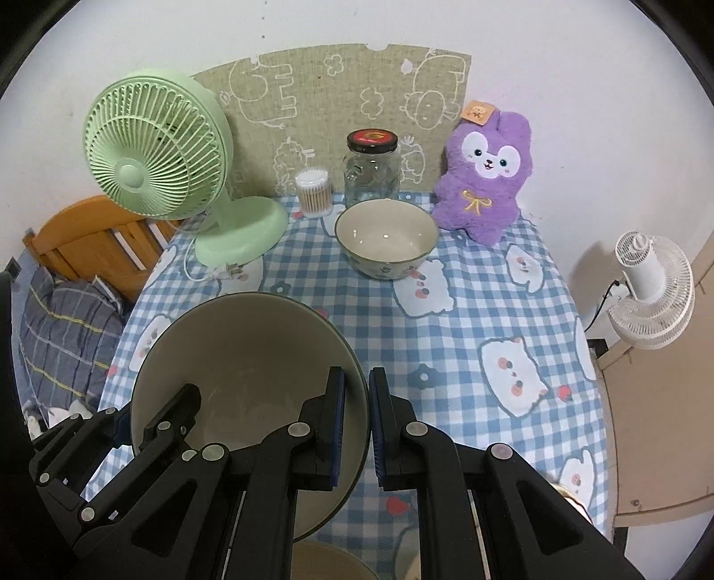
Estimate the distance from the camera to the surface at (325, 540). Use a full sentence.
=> The camera is separated from the surface at (325, 540) by 0.191 m.
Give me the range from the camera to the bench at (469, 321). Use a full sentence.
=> The bench at (469, 321) lies at roughly 0.324 m from the camera.
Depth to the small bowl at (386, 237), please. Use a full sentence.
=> Looking through the camera, the small bowl at (386, 237) is about 0.365 m away.
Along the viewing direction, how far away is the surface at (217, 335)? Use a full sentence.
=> In this image, the depth of the surface at (217, 335) is roughly 0.147 m.
